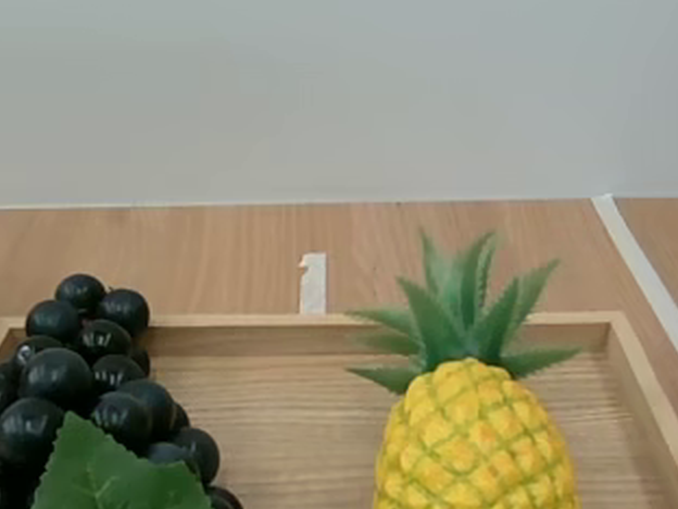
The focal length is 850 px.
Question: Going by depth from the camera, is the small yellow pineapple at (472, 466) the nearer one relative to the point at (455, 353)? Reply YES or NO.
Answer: YES

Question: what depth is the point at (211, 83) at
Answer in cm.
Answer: 46.3 centimetres

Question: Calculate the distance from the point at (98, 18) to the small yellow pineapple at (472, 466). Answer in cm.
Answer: 32.8 centimetres

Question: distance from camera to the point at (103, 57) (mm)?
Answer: 455 millimetres

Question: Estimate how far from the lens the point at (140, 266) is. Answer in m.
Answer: 0.436 metres

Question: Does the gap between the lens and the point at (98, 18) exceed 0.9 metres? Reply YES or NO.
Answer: NO

